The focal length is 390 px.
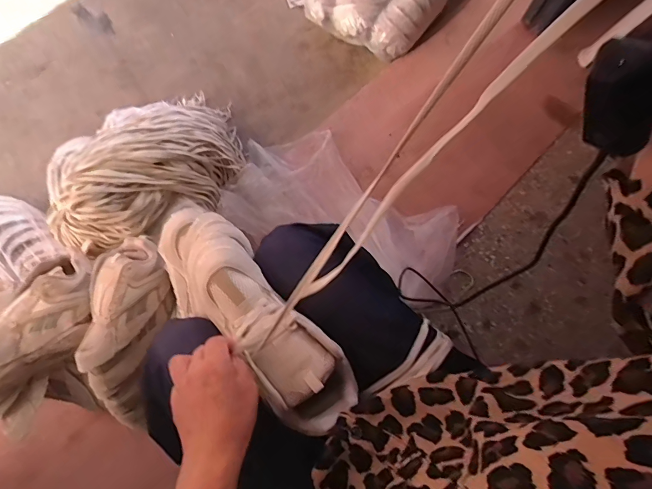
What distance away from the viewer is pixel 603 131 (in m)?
0.251

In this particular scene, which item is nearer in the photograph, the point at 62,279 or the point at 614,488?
the point at 614,488

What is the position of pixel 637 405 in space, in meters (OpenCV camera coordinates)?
(0.199, 0.103, 0.266)

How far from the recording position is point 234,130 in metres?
1.102

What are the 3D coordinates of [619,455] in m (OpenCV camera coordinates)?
(0.157, 0.114, 0.224)

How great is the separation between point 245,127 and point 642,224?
102.3 cm

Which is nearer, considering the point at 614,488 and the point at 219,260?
the point at 614,488

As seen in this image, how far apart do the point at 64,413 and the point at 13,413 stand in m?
0.137

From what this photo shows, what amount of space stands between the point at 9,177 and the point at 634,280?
1.363 metres

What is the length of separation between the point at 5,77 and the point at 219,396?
1399mm

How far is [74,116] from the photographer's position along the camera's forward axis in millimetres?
1121

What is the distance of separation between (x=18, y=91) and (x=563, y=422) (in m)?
1.540

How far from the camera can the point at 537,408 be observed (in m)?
0.328

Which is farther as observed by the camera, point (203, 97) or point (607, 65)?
point (203, 97)

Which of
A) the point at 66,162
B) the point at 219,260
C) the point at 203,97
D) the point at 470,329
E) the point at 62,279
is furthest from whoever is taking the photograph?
the point at 203,97

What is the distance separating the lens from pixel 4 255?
801 mm

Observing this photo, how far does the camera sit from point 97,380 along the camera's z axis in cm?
64.6

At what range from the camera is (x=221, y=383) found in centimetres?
33.0

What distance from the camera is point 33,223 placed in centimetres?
83.5

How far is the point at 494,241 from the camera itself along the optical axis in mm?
1048

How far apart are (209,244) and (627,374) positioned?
1.341 ft

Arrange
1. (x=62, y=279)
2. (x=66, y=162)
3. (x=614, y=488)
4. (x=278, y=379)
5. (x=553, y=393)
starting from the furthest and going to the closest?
(x=66, y=162), (x=62, y=279), (x=278, y=379), (x=553, y=393), (x=614, y=488)

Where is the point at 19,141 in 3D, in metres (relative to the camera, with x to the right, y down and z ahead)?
(-0.910, -0.305, 1.092)
